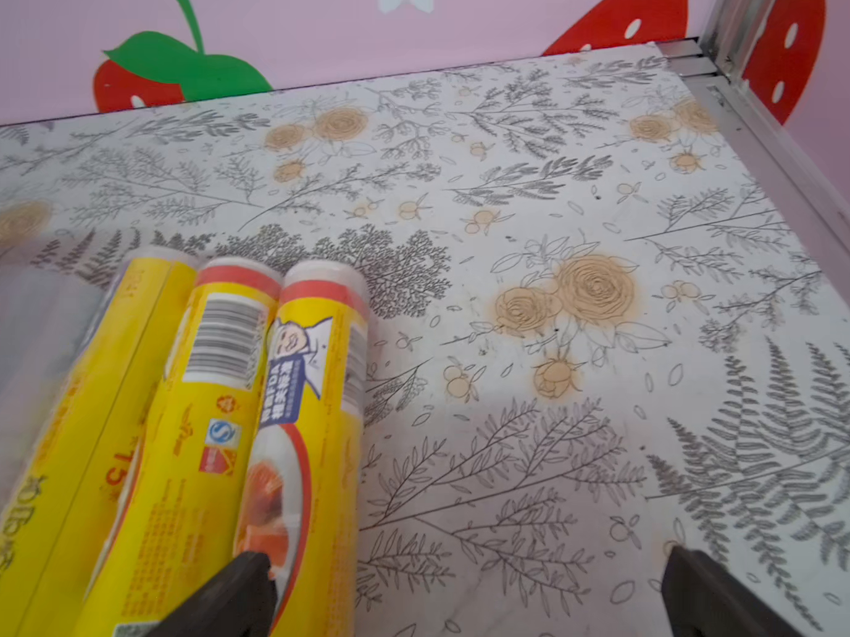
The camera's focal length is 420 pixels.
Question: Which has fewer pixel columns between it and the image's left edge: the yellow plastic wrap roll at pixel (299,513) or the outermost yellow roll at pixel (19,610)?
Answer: the outermost yellow roll

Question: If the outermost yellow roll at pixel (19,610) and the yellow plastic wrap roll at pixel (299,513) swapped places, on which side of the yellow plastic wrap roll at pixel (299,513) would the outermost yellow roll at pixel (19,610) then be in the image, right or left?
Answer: right

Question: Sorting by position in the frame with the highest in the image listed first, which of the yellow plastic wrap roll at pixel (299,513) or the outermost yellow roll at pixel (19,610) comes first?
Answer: the yellow plastic wrap roll

